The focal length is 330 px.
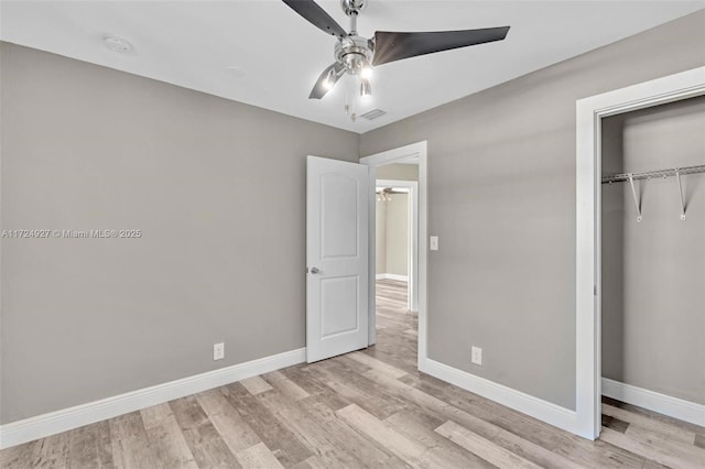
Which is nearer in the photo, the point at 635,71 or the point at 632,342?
the point at 635,71

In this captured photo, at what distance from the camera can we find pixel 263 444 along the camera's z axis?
210cm

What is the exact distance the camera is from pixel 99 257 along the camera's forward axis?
237 centimetres

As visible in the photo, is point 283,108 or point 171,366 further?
point 283,108

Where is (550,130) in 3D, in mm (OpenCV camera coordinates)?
(1399, -737, 2361)

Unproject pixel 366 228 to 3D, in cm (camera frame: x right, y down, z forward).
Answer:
(16, -7, 383)

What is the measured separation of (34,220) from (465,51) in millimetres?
3004

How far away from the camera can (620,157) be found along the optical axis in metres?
2.64

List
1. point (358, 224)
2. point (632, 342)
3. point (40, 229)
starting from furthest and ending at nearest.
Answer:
point (358, 224), point (632, 342), point (40, 229)

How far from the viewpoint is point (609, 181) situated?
254 cm

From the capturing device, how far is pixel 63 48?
2.16 m

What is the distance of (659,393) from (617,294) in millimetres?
730

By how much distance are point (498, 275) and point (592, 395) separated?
37.4 inches

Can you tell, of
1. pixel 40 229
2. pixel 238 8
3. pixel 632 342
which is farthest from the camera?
pixel 632 342

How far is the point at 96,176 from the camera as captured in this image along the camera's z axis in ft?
7.76

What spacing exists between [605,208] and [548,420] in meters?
1.70

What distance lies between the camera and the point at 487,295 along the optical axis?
272 cm

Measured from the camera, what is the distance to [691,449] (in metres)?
1.99

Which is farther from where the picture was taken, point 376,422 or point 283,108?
point 283,108

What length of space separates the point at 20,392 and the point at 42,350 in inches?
10.2

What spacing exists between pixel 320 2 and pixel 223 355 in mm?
2729

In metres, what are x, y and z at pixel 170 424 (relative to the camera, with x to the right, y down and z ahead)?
(-1.26, 1.31, 2.31)

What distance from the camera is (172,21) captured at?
6.14ft
